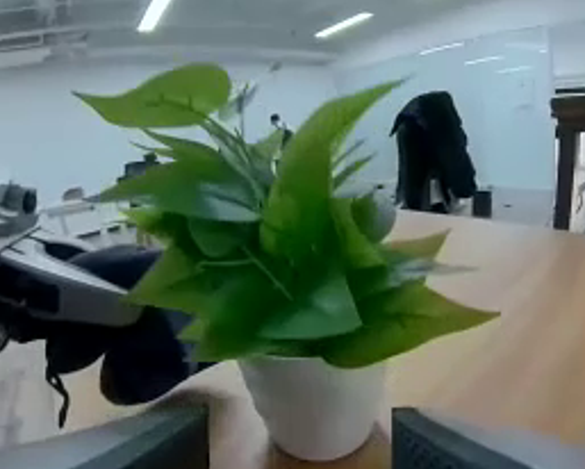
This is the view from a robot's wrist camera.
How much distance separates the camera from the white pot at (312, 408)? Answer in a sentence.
From the lens, the white pot at (312, 408) is about 18.7 centimetres away.
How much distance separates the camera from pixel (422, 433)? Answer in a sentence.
From the lens, pixel (422, 433) is about 7.4 centimetres away.
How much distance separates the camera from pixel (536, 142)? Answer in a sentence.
From the lens, pixel (536, 142) is about 415.1 centimetres away.
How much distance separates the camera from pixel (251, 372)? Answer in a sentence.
From the lens, pixel (251, 372) is about 19.2 centimetres away.
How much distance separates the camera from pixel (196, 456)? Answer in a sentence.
From the lens, pixel (196, 456) is about 8.3 centimetres away.
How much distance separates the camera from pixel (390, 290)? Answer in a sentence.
From the lens, pixel (390, 290) is about 13.9 centimetres away.
